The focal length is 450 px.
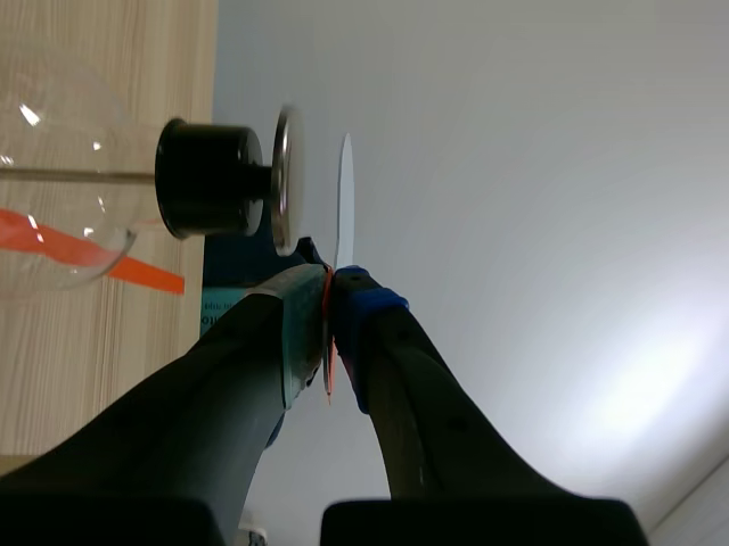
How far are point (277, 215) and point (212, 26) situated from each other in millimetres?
565

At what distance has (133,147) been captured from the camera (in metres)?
0.14

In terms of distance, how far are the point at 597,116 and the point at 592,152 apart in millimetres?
78

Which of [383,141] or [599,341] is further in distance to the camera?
[599,341]

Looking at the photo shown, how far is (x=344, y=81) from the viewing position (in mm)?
853

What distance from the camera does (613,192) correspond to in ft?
3.33

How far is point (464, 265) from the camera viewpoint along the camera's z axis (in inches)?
44.19

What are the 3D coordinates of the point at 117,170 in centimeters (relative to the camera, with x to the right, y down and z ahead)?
(-7.8, -3.1, 13.5)

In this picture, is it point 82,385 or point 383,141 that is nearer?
point 82,385

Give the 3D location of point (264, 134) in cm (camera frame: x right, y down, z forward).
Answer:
(-21.7, -27.6, 90.3)

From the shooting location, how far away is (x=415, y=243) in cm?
107.9

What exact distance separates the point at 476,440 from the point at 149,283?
39.5 centimetres

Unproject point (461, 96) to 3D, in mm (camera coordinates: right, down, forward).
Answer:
(179, -346, 881)

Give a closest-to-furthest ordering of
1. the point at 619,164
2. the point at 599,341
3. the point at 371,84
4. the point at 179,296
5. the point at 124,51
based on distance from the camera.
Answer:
the point at 124,51 < the point at 179,296 < the point at 371,84 < the point at 619,164 < the point at 599,341

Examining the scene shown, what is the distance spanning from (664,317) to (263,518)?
5.587 feet

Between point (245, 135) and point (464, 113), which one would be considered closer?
point (245, 135)

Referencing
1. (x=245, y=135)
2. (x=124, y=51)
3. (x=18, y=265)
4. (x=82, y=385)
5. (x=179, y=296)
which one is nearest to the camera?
(x=245, y=135)

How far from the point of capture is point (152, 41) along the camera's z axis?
0.39 m

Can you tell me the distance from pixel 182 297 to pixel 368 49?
0.59 meters

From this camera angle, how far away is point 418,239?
1072mm

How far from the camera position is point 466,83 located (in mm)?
868

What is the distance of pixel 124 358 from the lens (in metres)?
0.35

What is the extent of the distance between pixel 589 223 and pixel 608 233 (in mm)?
65
